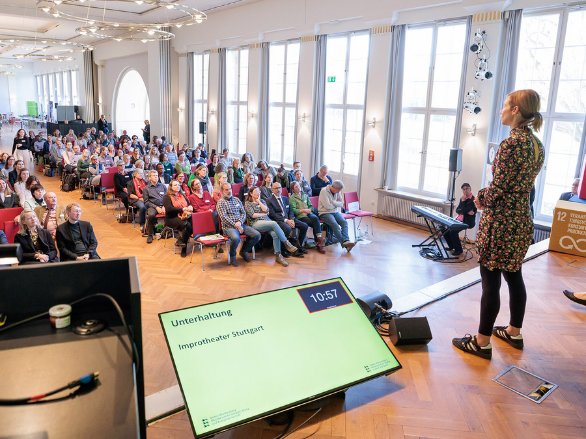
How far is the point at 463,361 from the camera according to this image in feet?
9.56

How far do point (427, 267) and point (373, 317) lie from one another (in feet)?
12.6

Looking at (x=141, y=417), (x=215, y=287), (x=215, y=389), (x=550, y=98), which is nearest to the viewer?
(x=141, y=417)

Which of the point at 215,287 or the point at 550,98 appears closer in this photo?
the point at 215,287

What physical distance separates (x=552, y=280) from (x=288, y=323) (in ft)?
9.91

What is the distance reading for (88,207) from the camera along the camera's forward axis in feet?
32.8

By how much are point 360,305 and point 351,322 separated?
0.81ft

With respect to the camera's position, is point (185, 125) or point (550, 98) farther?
point (185, 125)

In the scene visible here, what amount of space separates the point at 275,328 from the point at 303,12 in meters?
10.4

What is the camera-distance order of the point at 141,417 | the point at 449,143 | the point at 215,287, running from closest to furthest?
the point at 141,417 → the point at 215,287 → the point at 449,143

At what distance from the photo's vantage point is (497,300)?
8.92 feet

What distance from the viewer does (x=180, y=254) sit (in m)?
7.00

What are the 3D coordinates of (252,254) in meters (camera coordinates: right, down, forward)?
(-0.61, 0.54, 6.94)

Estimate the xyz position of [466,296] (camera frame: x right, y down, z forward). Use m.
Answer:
(1.52, 0.67, 3.90)

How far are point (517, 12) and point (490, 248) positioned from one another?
6511 mm

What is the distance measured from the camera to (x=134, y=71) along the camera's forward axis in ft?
67.7

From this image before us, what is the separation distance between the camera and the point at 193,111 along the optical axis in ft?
53.5

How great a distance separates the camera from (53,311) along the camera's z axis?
51.3 inches

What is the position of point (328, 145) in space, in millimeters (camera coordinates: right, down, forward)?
(910, -1888, 11442)

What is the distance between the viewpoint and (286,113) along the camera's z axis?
12.5 m

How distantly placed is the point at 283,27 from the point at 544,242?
29.3ft

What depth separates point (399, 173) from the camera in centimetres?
989

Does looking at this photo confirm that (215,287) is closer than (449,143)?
Yes
